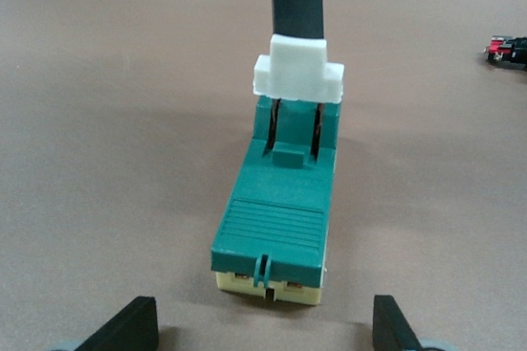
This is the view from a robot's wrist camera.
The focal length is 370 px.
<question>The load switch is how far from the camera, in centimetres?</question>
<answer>It's roughly 15.5 cm from the lens.</answer>
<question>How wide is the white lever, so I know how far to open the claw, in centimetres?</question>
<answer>It measures about 2.7 cm.</answer>
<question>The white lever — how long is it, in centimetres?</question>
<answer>Approximately 4.1 cm.</answer>
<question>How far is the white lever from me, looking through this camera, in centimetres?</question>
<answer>Around 16.8 cm.</answer>
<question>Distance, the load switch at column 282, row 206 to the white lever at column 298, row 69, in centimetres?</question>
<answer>About 6.3 cm apart.</answer>
